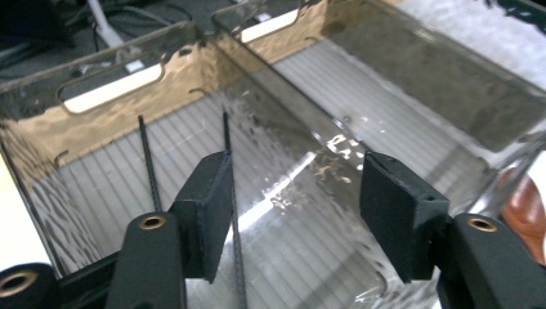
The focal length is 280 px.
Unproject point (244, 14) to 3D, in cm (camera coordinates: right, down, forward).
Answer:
(-2.8, -13.7, 27.3)

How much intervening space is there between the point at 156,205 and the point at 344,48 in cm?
28.2

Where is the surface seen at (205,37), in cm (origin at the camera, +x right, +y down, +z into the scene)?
(-5.7, -9.8, 23.3)

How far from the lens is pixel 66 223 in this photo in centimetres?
17.4

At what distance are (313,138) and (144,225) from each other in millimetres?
137

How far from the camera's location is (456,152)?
281 millimetres

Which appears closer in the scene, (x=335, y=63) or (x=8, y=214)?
(x=8, y=214)

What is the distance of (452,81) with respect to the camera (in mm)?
268

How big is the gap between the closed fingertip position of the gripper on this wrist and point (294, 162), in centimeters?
11.2

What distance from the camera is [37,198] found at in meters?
0.15

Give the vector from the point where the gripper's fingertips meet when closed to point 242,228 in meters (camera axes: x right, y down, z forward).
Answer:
(-0.033, 0.051, 0.106)

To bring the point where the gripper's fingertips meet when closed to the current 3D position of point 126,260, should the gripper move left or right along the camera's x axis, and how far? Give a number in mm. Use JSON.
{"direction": "left", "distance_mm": 39}

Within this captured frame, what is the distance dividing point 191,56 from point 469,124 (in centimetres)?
28.2

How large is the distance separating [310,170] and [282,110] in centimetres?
5.1

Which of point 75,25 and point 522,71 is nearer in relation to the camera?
point 522,71

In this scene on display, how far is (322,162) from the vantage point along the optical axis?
19.4 centimetres

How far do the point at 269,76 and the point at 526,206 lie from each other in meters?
0.24

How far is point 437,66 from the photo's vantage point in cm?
27.1

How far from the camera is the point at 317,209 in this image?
0.763 feet

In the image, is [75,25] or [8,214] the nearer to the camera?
[8,214]

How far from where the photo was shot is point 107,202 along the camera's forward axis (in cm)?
22.3

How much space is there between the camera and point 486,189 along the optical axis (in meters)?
0.22

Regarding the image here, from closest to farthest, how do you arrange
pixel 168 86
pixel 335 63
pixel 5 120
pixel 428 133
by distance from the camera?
pixel 5 120
pixel 168 86
pixel 428 133
pixel 335 63

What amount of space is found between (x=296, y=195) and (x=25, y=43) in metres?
1.47

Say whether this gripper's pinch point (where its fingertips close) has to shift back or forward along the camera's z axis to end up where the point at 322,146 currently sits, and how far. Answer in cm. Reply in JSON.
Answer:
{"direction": "forward", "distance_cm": 7.1}

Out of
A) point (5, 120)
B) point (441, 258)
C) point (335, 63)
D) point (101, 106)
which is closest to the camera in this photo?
point (441, 258)

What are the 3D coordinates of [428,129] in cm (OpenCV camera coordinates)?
(16.4, -2.7, 29.4)
